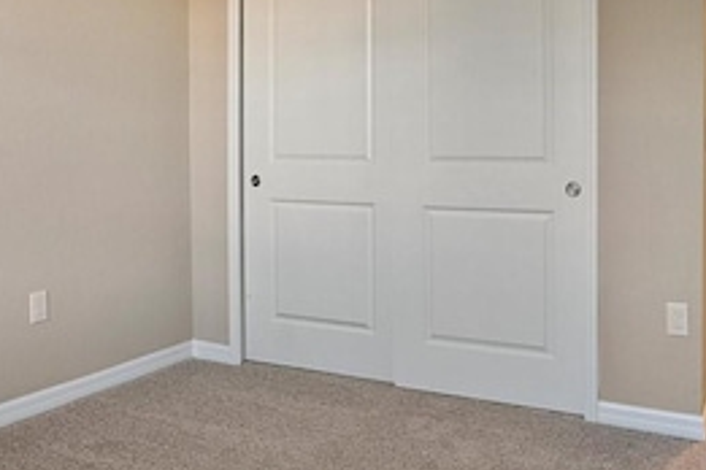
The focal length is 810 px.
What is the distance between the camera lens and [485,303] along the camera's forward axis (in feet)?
11.3

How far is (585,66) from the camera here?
3.05 metres

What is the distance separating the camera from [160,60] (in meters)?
3.94

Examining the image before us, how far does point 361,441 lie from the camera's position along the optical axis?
3068 millimetres

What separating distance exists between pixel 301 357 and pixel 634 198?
1.78 m

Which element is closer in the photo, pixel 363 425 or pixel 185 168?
pixel 363 425

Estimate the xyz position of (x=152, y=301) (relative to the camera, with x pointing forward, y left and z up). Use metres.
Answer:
(4.03, 0.94, -0.30)

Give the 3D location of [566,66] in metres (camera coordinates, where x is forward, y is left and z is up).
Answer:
(3.10, -0.85, 0.67)

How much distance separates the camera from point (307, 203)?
3.89 meters

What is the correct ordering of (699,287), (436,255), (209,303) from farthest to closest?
(209,303)
(436,255)
(699,287)

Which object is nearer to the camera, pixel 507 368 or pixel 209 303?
pixel 507 368

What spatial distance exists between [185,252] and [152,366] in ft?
1.83

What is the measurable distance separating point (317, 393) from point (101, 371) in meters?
0.97

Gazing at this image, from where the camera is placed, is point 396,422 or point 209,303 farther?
point 209,303

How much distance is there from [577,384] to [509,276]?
0.50 metres

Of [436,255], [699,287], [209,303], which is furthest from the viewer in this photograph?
[209,303]

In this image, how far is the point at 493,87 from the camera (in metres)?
3.27

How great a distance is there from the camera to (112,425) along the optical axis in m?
3.33

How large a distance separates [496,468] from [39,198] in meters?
2.08

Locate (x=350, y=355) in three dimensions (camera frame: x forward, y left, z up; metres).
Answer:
(3.87, 0.00, -0.54)

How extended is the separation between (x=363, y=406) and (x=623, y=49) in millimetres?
1773

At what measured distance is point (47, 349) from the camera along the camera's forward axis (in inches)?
139

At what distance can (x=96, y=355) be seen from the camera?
375cm
